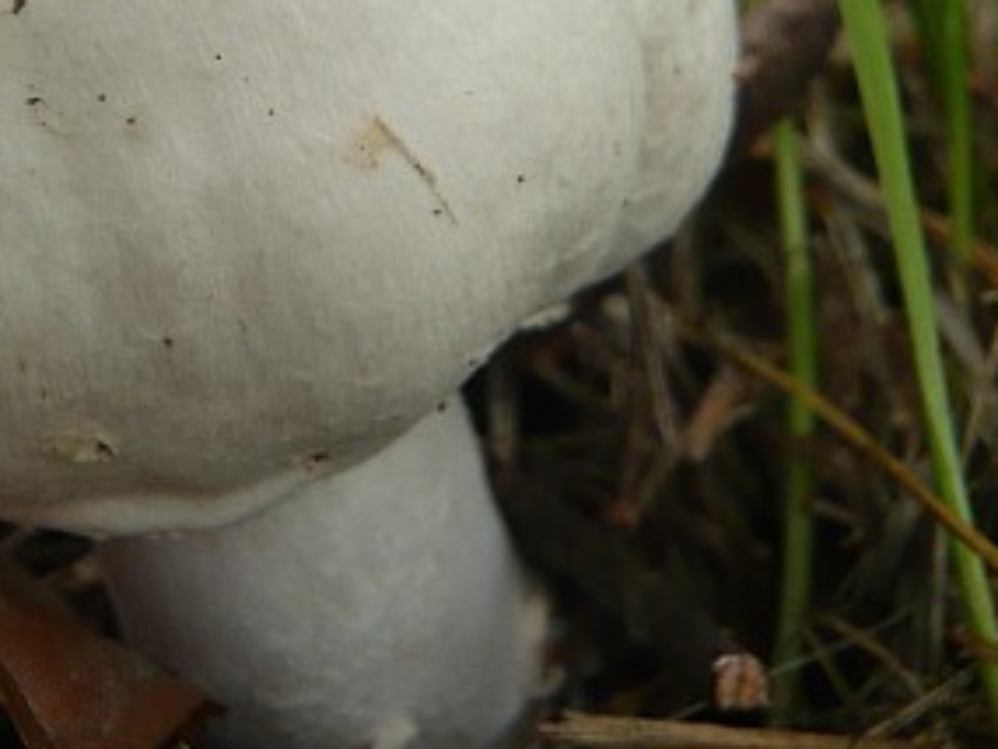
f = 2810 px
Measured from the camera, the closer of the white mushroom base near [355, 631] and the white mushroom near [211, 61] is the white mushroom.
Relative to the camera, the thin green stalk near [908, 257] sits at a depth of 17cm.
